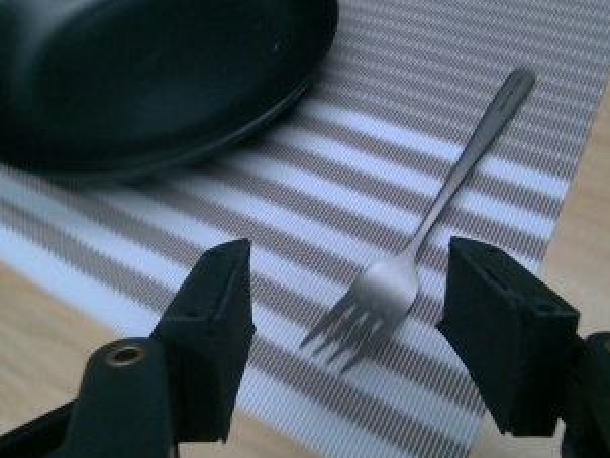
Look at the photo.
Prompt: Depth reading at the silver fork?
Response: The range from the camera to the silver fork is 173 mm.

